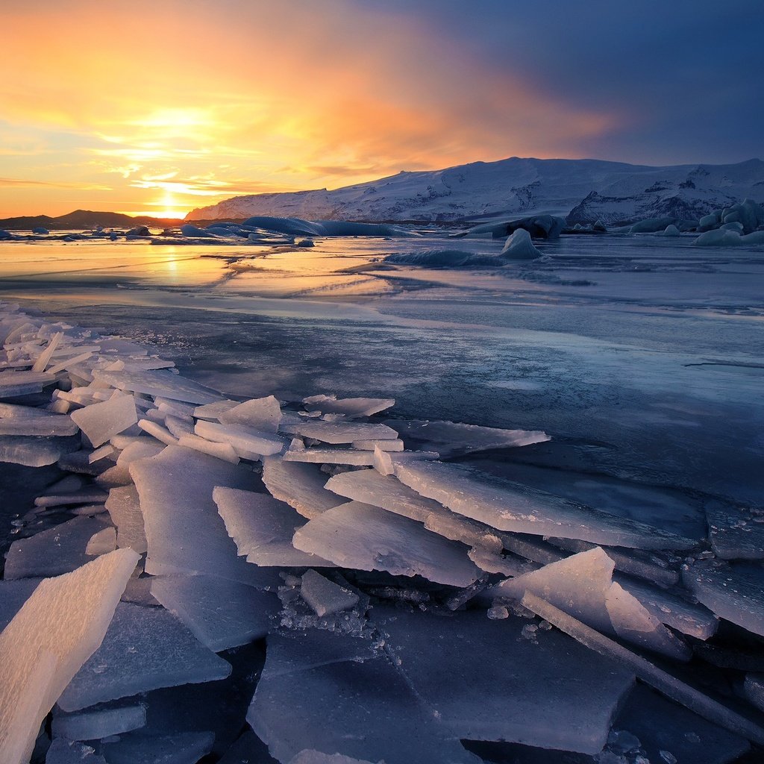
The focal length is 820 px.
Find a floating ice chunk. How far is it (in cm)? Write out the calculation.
Location: (529, 507)
Endpoints: (395, 473), (692, 546)
Span in pixels = √((692 - 395)² + (546 - 473)²) = 306 px
True span ≈ 94.6 cm
Depth = focal length × true span / span in pixels = 820 × 94.6 / 306 = 253.5 cm
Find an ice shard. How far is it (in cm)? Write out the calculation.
Location: (384, 544)
Endpoints: (304, 526), (479, 571)
Span in pixels = √((479 - 304)² + (571 - 526)²) = 181 px
True span ≈ 52.9 cm
Depth = focal length × true span / span in pixels = 820 × 52.9 / 181 = 239.7 cm
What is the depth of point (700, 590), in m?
2.29
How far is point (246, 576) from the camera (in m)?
2.38
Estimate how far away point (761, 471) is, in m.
3.03
